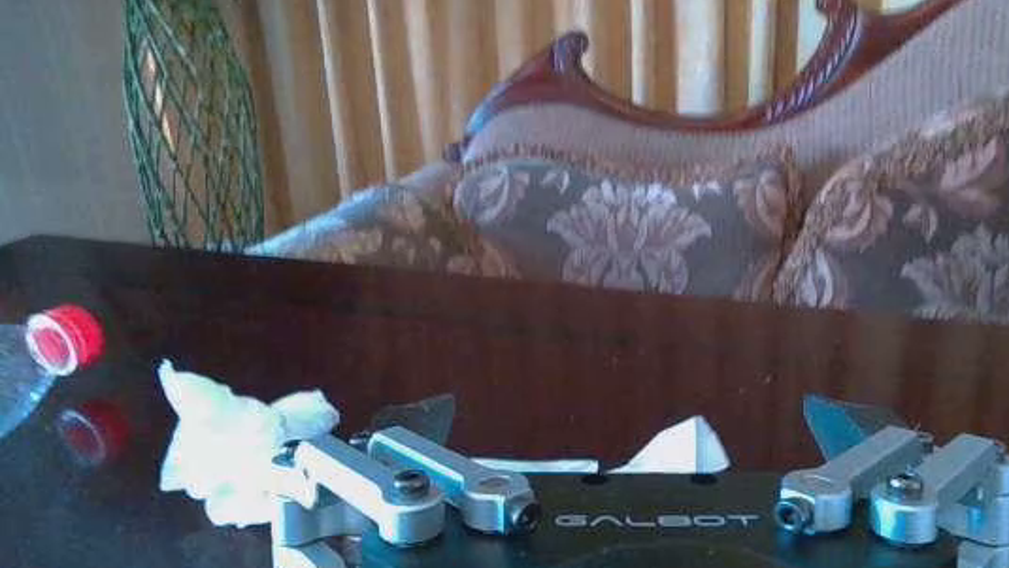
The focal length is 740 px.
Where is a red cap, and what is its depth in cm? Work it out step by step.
Position in the image: (65, 338)
Edge pixels: (53, 309), (77, 369)
Span in the image = √((77 - 53)² + (369 - 309)²) = 65 px
Real span ≈ 3.3 cm
Depth = focal length × real span / span in the image = 740 × 3.3 / 65 = 37.6 cm
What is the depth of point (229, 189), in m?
2.10
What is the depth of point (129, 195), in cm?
261.0
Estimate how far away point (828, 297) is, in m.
1.30
